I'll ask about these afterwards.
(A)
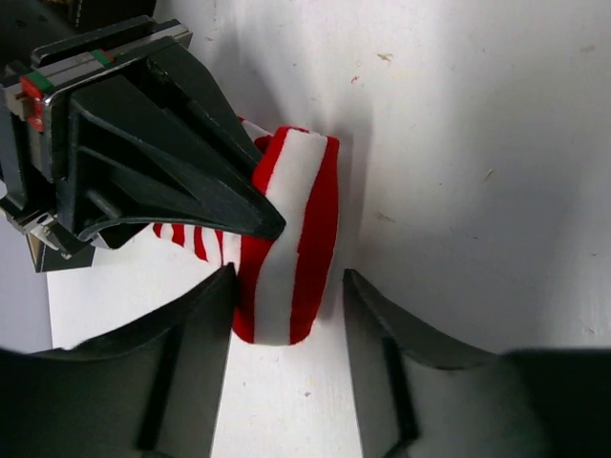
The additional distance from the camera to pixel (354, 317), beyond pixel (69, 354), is 2.3 in.
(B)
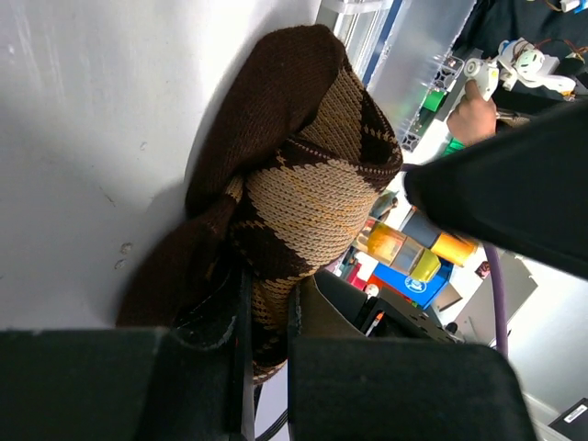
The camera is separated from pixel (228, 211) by 4.3 in.
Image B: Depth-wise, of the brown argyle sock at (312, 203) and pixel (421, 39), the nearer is the brown argyle sock at (312, 203).
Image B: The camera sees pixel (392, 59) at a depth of 9.9 in.
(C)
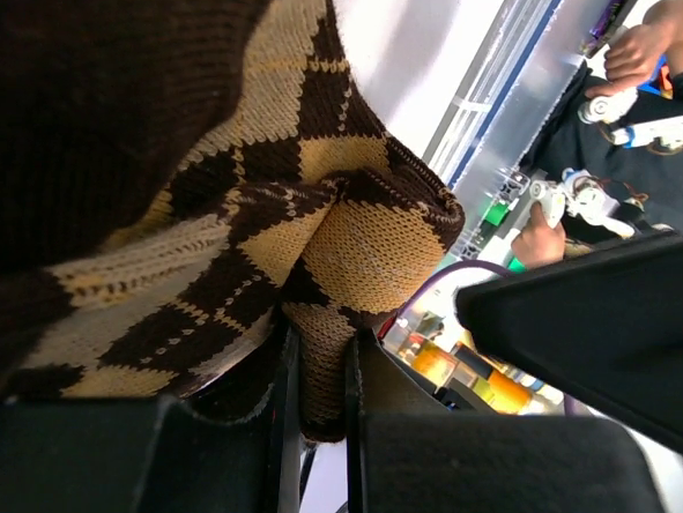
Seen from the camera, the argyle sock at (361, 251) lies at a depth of 4.3 in.
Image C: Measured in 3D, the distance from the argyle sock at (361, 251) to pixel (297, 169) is 1.0 in.
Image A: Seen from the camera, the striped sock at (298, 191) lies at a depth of 5.3 in.
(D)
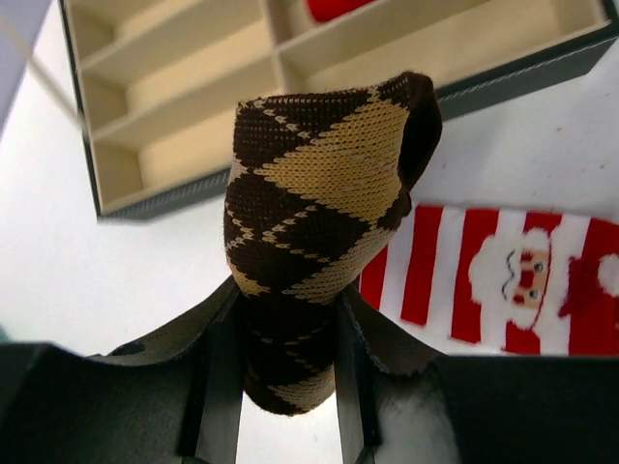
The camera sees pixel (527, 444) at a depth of 1.2 in.
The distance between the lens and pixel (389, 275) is 9.5 in.
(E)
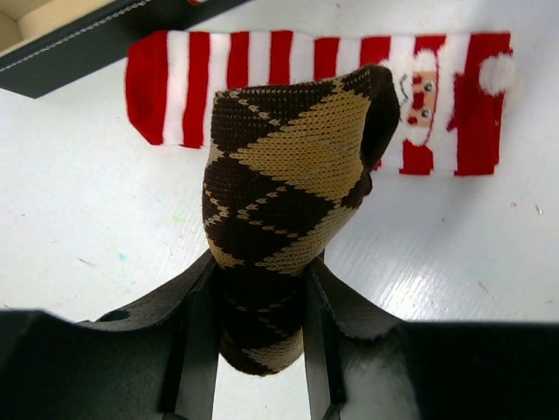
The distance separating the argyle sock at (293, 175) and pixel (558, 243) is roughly 8.1 in.
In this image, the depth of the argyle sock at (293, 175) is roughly 4.0 in.
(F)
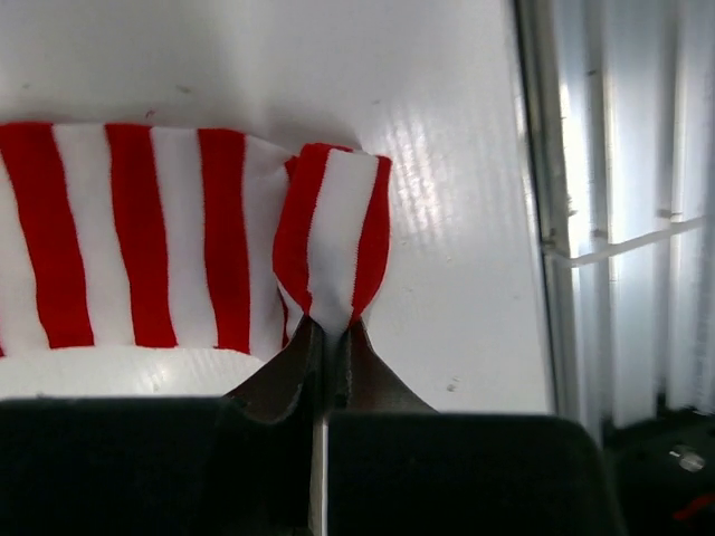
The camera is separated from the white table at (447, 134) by 6.2 in.
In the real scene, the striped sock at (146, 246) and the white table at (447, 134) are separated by 4.4 in, point to point.
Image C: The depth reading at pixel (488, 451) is 1.2 in.
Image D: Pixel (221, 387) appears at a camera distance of 3.7 in.
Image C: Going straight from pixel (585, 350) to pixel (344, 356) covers 2.2 in.
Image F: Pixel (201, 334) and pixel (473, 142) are 4.8 in apart.
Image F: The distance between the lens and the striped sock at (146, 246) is 5.8 in.
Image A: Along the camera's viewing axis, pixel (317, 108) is 6.3 in out.
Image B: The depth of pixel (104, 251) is 3.5 in.
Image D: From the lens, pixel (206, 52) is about 12.0 in away.
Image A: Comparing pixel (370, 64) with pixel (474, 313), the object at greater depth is pixel (370, 64).
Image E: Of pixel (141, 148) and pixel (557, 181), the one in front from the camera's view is pixel (557, 181).
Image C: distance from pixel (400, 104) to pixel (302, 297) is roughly 3.1 in
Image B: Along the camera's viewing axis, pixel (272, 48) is 4.0 in out.
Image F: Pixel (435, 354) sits 7.6 in from the camera.
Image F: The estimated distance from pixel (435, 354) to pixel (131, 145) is 5.6 in.
